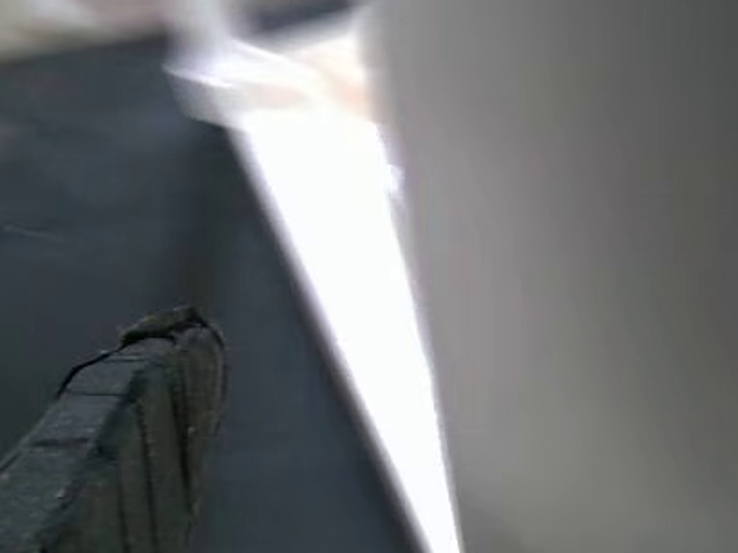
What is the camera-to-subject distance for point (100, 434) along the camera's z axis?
0.240ft

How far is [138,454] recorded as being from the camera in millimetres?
76

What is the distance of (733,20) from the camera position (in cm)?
4.9

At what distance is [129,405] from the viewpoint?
0.253ft

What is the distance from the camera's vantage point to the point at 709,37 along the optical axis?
0.061 m

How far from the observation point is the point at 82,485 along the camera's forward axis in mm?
67

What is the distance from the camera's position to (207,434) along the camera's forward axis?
0.094m

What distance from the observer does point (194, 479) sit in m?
0.087

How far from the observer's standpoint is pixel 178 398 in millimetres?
86
